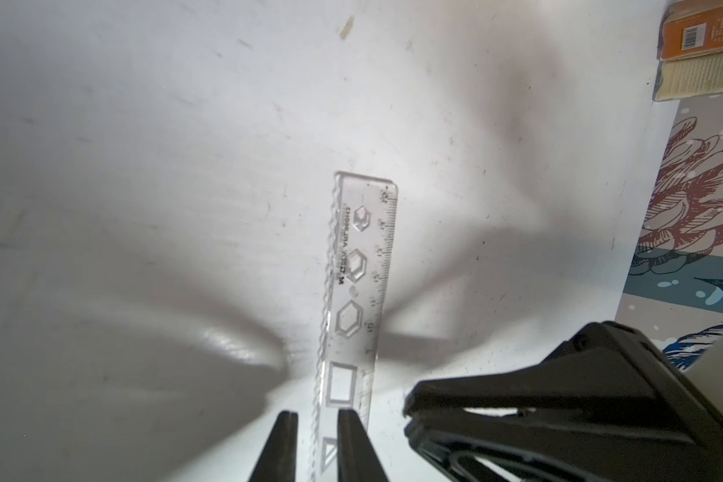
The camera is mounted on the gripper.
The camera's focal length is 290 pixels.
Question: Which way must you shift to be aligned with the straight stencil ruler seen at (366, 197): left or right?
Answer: right

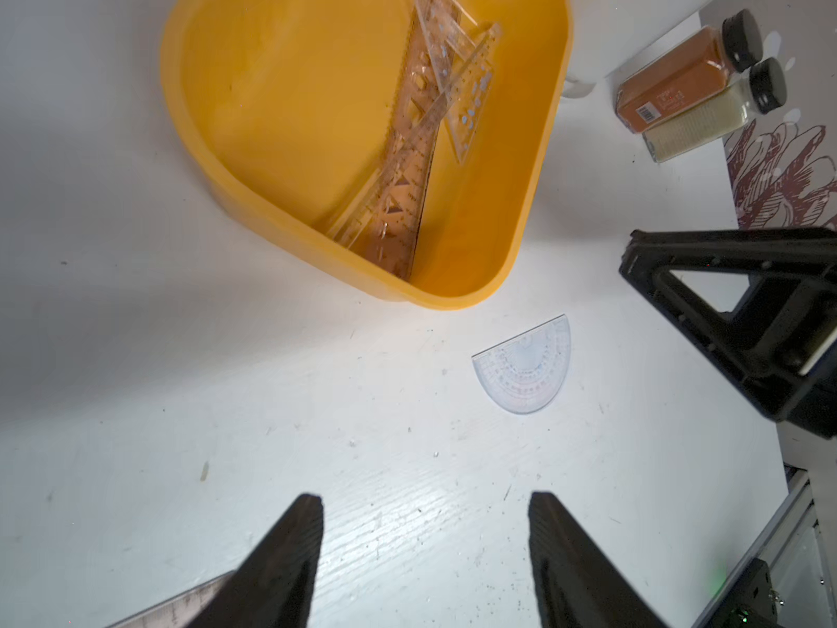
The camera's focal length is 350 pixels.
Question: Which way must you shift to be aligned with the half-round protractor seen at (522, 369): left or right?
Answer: right

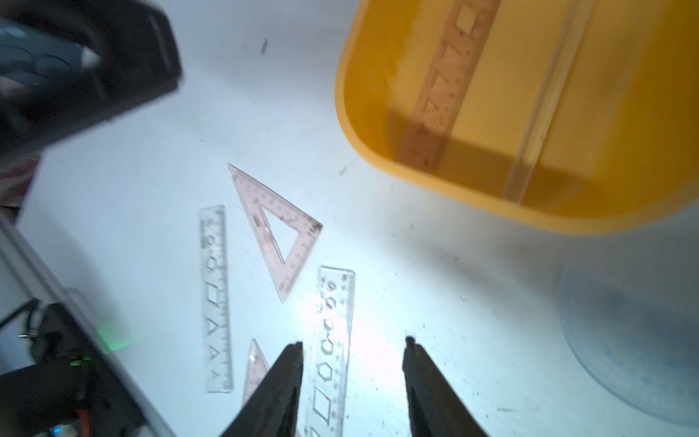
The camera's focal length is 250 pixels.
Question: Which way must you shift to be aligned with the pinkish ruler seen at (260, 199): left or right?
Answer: left

